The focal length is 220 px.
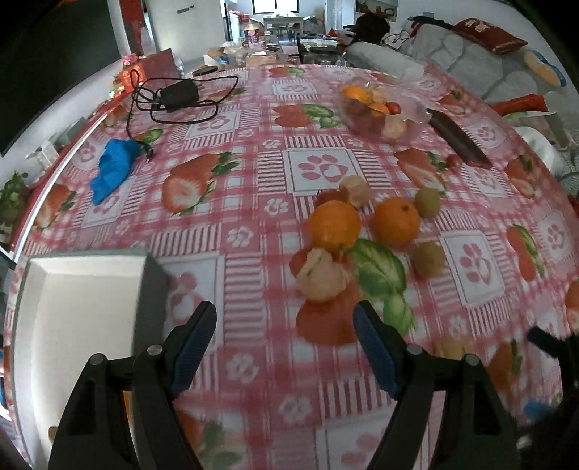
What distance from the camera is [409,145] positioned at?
0.231 m

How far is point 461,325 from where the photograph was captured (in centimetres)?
12.0

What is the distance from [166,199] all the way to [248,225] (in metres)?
0.094

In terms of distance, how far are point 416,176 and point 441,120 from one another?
0.207 metres

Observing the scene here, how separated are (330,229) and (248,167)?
4.65 inches

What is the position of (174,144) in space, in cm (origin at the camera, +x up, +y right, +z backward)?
(13.4, -14.3, -24.4)

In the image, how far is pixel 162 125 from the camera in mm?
285

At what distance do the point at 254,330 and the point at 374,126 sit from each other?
23.9 centimetres

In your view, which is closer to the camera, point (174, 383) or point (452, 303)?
point (174, 383)

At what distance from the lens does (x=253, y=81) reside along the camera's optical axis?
0.361 m

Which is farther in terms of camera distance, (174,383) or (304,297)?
(304,297)

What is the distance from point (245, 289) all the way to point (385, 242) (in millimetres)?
107

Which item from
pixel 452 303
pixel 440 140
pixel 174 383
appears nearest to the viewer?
pixel 174 383

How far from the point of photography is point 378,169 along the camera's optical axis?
20.5 centimetres

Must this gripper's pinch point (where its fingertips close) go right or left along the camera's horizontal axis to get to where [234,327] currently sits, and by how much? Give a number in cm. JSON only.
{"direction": "left", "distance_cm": 3.1}

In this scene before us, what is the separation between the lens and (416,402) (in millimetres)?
44

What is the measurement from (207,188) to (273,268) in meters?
0.105

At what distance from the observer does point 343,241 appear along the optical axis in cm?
13.5

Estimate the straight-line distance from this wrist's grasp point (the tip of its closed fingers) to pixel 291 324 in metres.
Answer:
0.015

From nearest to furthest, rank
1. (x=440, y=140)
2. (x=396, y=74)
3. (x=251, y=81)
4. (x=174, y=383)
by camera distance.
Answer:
(x=174, y=383)
(x=440, y=140)
(x=251, y=81)
(x=396, y=74)

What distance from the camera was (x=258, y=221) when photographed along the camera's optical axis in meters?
0.174

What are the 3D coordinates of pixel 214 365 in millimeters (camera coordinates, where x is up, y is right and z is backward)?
(-74, -43, -119)

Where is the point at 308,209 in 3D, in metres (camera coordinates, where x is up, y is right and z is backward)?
(0.031, 0.020, -0.179)

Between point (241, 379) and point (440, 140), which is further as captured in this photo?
point (440, 140)

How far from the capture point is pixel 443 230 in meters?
0.164

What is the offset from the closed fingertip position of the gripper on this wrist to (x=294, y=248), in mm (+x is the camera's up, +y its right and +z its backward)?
(34, 8, -30)

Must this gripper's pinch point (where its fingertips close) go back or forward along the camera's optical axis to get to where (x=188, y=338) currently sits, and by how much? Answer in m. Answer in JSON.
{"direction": "back", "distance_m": 0.053}
